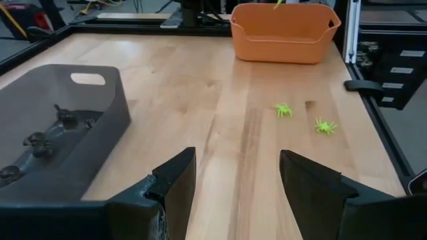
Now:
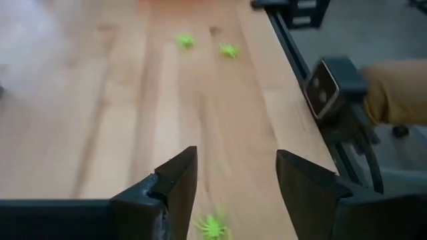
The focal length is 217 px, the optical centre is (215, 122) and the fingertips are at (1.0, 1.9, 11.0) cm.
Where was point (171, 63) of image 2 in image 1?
[270, 127]
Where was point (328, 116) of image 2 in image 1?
out of view
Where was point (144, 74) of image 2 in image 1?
[245, 132]
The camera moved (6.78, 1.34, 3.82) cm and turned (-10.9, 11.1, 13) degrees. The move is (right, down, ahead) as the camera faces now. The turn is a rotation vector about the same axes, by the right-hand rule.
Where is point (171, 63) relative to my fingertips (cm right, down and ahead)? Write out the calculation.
In image 1: (270, 127)
Lens distortion: small
Corrected for the turn = (270, 127) rotated by (10.9, -11.1, -13) degrees = (223, 78)
Disparity in x = 223 - 171 = 52 px
Pixels from centre = 223 - 215 = 8 px
Depth = (focal length * move right - pixels from centre * move ahead) / disparity = (217 * 6.78 - 8 * 3.82) / 52 = (1471.26 - 30.56) / 52 = 1440.7 / 52 = 27.7 cm
Right of the camera = (x - centre x) * depth / focal length = (171 - 215) * 27.7 / 217 = -5.6 cm
Down from the camera = (y - centre y) * depth / focal length = (63 - 122) * 27.7 / 217 = -7.5 cm
From the fingertips = (right, down, depth) - fingertips = (-5.6, -7.5, 27.7) - (1.0, 1.9, 11.0) = (-6.6, -9.4, 16.7) cm
Is that point where the fingertips would close? no
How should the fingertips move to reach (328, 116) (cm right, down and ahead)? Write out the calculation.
In image 1: out of view, so can't triangulate
Depth ~ 19.7 cm
Right of the camera ~ 10.4 cm
Down from the camera ~ -0.6 cm
From the fingertips = (right, down, depth) - fingertips = (10.4, -0.6, 19.7) - (1.0, 1.9, 11.0) = (9.4, -2.5, 8.7) cm
Is that point where the fingertips would close? no
